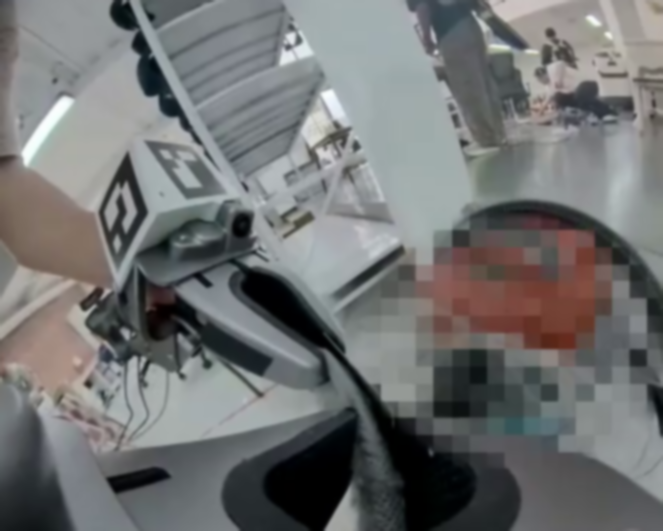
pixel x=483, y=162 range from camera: 116.2 cm
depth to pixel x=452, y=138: 63.1 cm
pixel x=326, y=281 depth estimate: 102.4 cm
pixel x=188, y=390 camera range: 127.5 cm
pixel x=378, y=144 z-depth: 66.9 cm
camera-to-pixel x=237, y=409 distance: 87.9 cm
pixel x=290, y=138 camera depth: 177.5 cm
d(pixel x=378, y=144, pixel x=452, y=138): 25.2 cm
